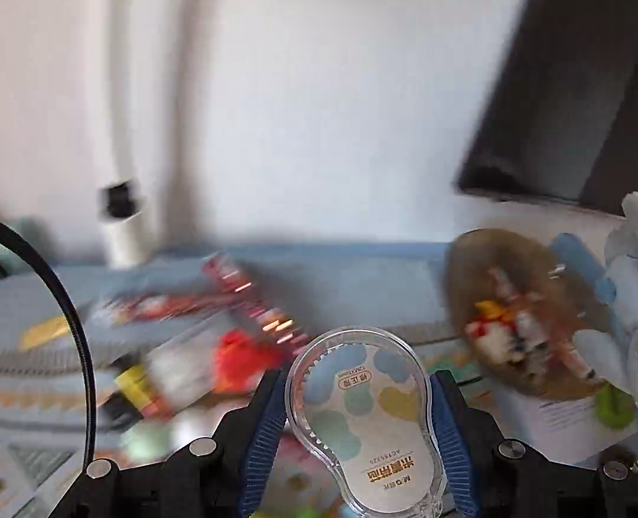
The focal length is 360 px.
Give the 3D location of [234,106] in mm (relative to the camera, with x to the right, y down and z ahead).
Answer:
(-86, -152, 336)

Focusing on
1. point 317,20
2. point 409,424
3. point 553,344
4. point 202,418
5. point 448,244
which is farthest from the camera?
point 448,244

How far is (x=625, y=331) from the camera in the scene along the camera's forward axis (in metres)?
0.155

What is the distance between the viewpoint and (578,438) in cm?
30.6

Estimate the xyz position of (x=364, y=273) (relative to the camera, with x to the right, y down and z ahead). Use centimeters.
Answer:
(5.6, 1.7, 45.0)

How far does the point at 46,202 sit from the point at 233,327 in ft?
0.917

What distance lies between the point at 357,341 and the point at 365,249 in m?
0.369

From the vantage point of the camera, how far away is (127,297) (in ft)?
1.063

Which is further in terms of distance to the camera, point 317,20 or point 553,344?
point 553,344

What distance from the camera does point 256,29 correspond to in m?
0.285

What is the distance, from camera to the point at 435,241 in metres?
0.531

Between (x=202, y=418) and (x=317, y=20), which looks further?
(x=317, y=20)

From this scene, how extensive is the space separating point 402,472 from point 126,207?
1.011 feet

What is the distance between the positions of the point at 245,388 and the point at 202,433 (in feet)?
0.179

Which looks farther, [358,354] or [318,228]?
[318,228]

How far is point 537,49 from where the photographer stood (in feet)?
0.823

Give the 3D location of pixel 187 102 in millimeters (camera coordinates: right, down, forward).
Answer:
(-132, -155, 320)

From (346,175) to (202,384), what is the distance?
278mm

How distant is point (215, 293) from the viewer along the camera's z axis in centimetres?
33.9

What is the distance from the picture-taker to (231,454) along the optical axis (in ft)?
0.241

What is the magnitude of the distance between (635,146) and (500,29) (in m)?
0.265

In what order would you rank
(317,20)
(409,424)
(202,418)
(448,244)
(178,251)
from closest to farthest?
(409,424) → (202,418) → (317,20) → (178,251) → (448,244)

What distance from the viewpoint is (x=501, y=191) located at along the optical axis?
1.149ft
